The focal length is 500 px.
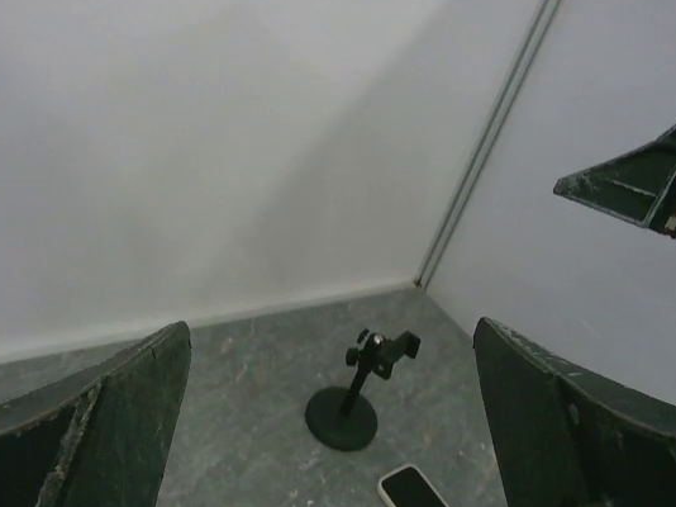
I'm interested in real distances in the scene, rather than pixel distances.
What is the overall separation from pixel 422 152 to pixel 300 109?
0.950ft

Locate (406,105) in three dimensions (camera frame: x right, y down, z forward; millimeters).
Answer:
(118, -252, 855)

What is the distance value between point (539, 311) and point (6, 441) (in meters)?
0.983

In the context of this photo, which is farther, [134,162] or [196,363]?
[196,363]

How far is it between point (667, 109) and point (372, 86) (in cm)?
44.6

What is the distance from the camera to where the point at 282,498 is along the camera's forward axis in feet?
2.061

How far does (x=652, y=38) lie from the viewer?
755 mm

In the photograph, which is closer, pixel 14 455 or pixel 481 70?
pixel 14 455

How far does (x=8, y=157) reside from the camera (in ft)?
1.882

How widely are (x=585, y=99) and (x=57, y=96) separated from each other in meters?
0.794

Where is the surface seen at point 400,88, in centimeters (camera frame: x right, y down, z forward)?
(10.3, -27.2, 82.7)

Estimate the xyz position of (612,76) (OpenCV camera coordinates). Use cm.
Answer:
(44.4, -28.6, 80.6)

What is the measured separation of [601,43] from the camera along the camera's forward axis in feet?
2.674

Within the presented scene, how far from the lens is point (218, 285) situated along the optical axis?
86.1 centimetres

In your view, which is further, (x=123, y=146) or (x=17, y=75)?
(x=123, y=146)

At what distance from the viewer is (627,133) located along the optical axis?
794 mm

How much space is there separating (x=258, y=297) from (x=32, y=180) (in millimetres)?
433

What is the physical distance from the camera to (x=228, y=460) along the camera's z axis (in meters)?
0.650

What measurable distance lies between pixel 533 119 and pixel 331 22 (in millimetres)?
443

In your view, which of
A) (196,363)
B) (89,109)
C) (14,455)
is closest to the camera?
(14,455)

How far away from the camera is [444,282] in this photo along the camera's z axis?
3.723 feet

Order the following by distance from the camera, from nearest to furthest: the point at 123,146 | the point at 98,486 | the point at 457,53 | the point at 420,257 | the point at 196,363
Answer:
the point at 98,486
the point at 123,146
the point at 196,363
the point at 457,53
the point at 420,257

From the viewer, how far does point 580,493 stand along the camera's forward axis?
0.277 ft
